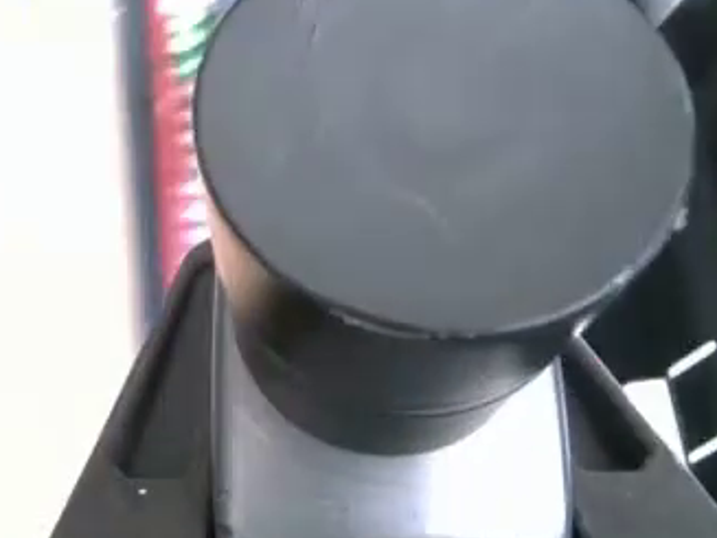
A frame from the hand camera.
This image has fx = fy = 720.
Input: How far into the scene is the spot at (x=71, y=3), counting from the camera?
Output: Approximately 63.2 cm.
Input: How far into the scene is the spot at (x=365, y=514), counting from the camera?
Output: Approximately 7.1 cm.
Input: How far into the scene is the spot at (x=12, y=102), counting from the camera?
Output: Approximately 75.5 cm.
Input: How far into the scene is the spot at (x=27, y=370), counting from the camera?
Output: Approximately 67.2 cm.
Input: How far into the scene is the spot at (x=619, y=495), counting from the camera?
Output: Approximately 8.2 cm.
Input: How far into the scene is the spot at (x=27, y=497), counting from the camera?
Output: Approximately 63.8 cm.
